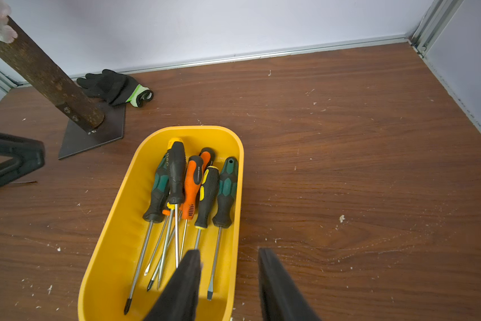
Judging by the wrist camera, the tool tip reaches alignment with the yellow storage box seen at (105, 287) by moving down.
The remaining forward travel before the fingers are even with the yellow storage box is 7.1 cm.
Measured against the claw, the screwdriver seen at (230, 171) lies right.
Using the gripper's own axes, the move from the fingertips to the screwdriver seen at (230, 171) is 1.3 cm right, 6.8 cm down and 18.8 cm forward.
